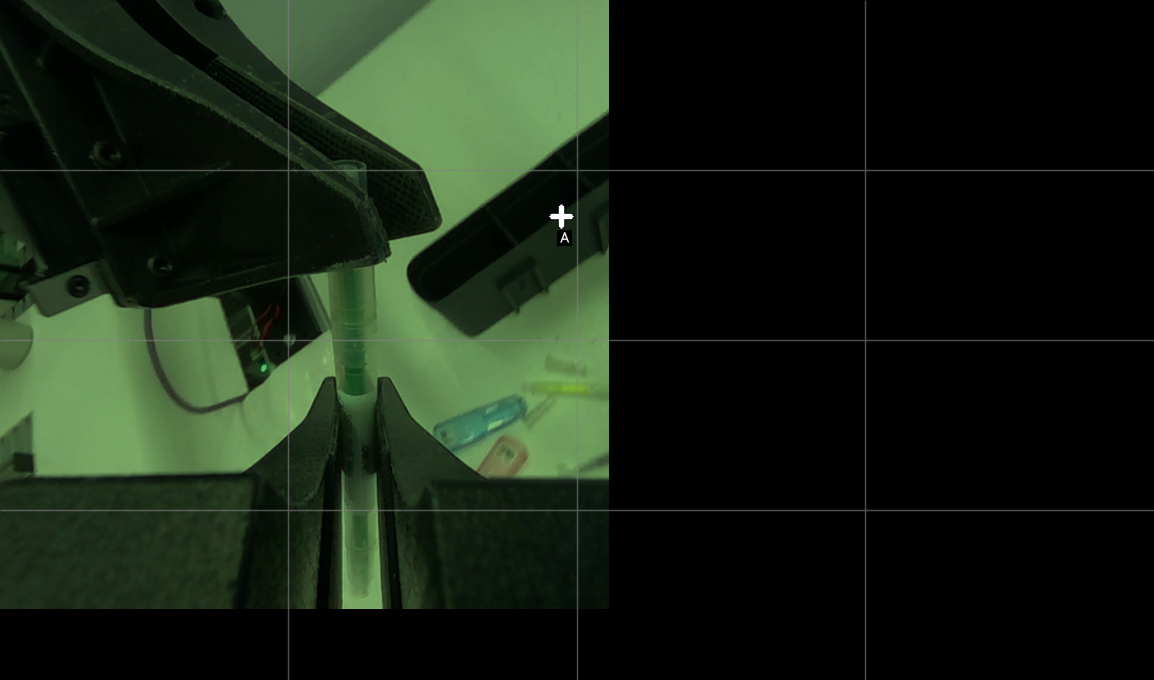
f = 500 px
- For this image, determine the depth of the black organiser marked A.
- 37.1 centimeters
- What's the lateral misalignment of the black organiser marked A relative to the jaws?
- Right: 14.5 centimeters
